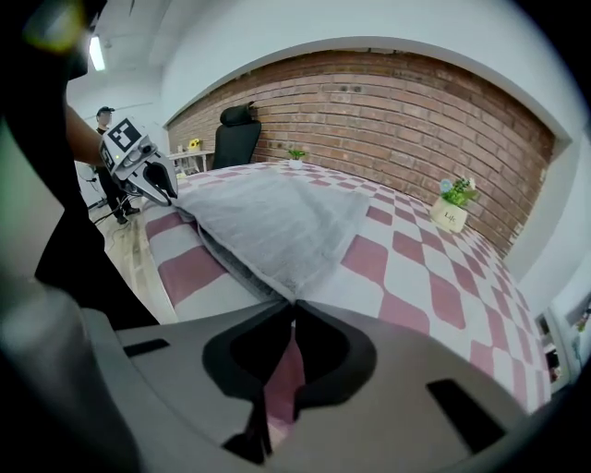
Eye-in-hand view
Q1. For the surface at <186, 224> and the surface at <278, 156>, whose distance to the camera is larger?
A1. the surface at <278, 156>

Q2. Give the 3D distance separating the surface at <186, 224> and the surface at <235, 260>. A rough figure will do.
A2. Approximately 0.13 m.

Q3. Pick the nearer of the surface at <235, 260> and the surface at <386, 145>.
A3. Pretty sure it's the surface at <235, 260>.

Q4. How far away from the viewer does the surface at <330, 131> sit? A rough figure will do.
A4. Looks like 0.65 m.

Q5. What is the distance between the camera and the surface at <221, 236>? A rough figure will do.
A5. The surface at <221, 236> sits about 0.17 m away.

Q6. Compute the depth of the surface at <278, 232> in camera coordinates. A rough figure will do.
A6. 0.18 m from the camera.

